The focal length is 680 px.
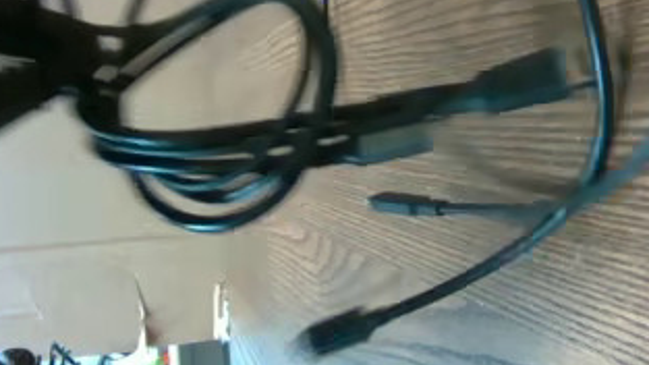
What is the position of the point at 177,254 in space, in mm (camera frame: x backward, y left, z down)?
(-976, 202, 98)

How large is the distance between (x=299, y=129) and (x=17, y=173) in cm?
80.5

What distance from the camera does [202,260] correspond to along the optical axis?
3.237 ft

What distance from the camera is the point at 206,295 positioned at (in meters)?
0.992

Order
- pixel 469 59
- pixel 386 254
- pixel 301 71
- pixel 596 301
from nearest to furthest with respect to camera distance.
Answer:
pixel 596 301 < pixel 469 59 < pixel 386 254 < pixel 301 71

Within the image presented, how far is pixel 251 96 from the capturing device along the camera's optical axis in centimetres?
69.7

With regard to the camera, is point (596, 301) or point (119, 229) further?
point (119, 229)

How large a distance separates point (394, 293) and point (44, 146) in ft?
2.266

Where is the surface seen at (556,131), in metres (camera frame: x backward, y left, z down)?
(-0.210, -0.075, -0.016)

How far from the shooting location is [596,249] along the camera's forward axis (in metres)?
0.197

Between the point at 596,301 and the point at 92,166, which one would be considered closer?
the point at 596,301

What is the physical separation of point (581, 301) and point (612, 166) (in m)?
0.046

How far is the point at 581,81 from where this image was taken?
0.643ft

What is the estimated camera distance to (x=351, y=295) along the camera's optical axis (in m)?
0.431

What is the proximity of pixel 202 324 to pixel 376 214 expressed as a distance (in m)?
0.675

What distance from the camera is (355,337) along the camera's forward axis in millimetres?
423

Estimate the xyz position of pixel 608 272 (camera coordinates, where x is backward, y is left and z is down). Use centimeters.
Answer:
(-19.3, -8.4, 2.7)

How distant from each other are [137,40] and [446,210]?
14.4cm

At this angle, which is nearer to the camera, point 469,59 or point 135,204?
point 469,59

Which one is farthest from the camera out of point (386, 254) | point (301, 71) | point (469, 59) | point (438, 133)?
point (301, 71)

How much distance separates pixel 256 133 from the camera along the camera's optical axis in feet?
0.626

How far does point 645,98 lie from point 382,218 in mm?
208

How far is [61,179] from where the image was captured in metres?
0.920
